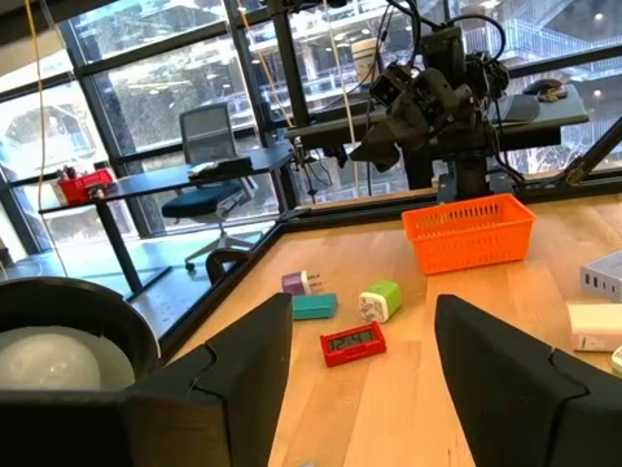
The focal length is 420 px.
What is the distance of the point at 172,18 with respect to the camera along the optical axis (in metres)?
3.506

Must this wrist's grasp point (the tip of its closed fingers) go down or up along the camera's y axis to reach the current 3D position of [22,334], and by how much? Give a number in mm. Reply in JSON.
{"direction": "down", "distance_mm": 43}

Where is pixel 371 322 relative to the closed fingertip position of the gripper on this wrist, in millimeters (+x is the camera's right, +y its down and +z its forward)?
(51, 75, 339)

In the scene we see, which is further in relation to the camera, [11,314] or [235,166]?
[235,166]

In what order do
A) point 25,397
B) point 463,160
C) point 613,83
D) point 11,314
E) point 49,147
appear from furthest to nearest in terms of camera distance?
point 49,147
point 613,83
point 463,160
point 11,314
point 25,397

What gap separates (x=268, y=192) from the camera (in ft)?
11.926

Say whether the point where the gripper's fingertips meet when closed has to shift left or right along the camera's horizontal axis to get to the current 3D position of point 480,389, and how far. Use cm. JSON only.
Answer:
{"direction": "right", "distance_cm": 1.9}

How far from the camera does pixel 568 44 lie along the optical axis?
2.866 metres

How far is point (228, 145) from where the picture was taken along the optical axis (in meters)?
3.183

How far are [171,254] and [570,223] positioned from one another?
349.6 cm

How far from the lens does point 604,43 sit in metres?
2.816

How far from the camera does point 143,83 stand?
147.39 inches

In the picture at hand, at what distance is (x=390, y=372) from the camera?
0.392 metres

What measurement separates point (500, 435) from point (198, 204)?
2.934 m

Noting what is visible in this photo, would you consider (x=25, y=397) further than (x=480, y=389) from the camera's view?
No

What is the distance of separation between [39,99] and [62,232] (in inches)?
49.46

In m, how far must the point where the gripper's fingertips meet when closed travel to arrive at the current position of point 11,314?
0.250

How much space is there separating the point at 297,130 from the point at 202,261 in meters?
2.354

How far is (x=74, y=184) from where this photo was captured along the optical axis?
254.8 cm

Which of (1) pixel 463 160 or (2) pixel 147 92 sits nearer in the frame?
(1) pixel 463 160

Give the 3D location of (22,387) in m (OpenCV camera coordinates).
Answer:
(-0.156, 0.083, 0.229)

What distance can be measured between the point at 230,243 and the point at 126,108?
1688mm

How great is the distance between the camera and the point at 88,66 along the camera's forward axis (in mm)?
3750

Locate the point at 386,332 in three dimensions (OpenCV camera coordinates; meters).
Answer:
(0.083, 0.109, 0.456)

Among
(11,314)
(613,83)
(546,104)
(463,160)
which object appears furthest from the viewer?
(613,83)

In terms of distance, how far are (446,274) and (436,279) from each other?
17 mm

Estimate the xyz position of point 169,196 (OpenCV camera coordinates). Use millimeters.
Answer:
(-1197, -311, 3583)
